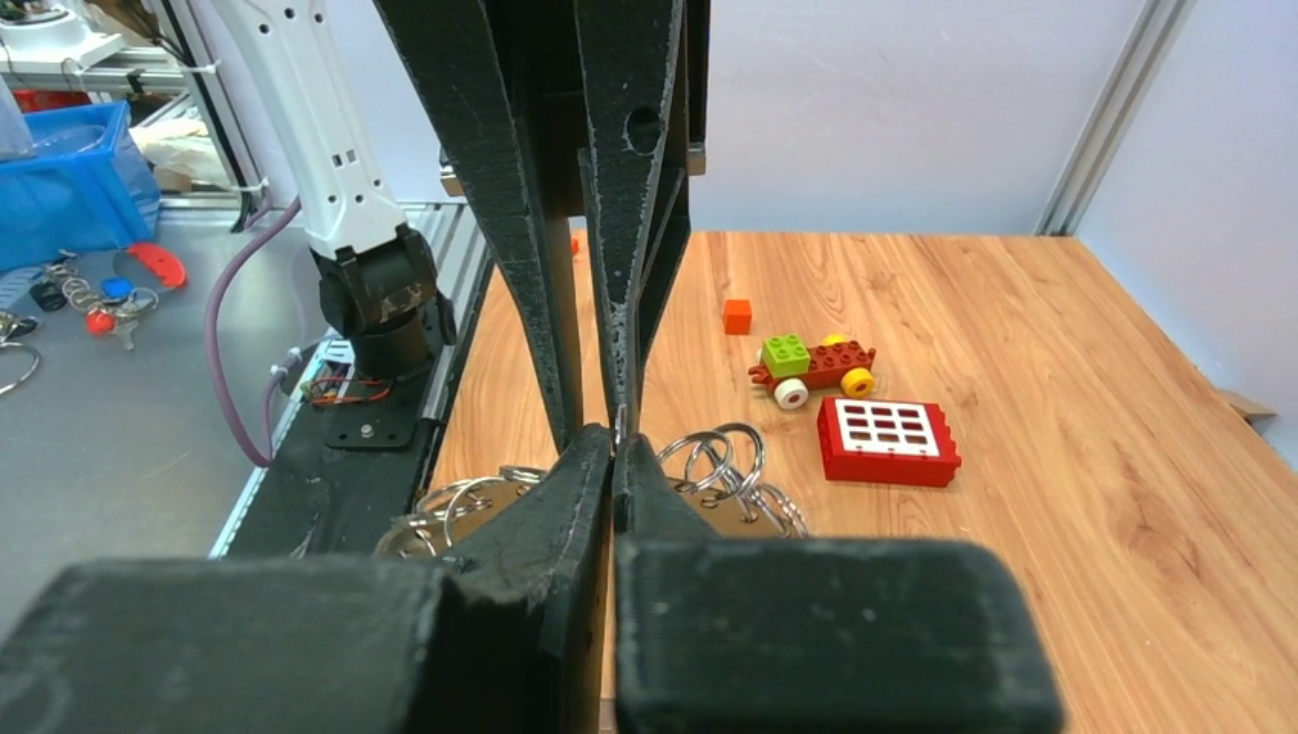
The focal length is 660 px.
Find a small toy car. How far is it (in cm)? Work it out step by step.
Location: (795, 370)
Edge pixels: (749, 373), (870, 369)
Span in the image = √((870 − 749)² + (373 − 369)²) = 121 px
Actual span ≈ 10.8 cm
Distance = focal length × actual span ÷ span in the image = 660 × 10.8 ÷ 121 = 58.9 cm
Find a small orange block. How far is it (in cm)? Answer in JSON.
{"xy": [737, 314], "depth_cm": 64.9}
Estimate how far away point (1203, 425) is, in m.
0.577
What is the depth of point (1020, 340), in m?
0.659
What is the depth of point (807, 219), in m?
0.853
